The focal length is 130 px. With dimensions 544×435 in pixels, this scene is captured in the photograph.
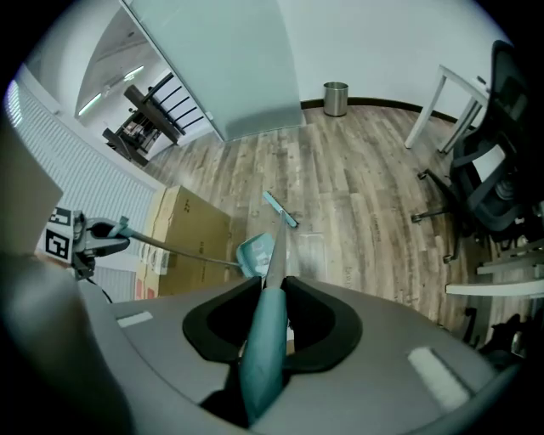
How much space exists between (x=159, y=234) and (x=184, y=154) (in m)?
1.655

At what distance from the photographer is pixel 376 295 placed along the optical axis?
0.516m

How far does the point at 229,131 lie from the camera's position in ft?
3.885

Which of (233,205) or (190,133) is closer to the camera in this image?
(233,205)

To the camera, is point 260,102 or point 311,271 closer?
point 311,271

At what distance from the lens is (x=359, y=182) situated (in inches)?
29.66

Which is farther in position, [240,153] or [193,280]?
[240,153]

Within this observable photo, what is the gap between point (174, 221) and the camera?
1.532 ft

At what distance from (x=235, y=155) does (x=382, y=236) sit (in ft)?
4.434

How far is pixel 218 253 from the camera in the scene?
73.1 cm

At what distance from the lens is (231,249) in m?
0.822

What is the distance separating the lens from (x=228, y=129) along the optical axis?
116.4 cm

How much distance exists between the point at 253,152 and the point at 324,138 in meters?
0.634

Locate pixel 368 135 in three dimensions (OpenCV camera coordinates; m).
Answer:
(0.814, -0.693, 0.861)

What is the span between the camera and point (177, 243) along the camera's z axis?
0.466 metres

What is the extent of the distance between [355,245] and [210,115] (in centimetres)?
163.4

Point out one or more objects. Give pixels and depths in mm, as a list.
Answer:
- dustpan [258, 252]: 755 mm

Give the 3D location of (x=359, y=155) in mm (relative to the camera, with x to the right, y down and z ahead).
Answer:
(641, -457, 821)
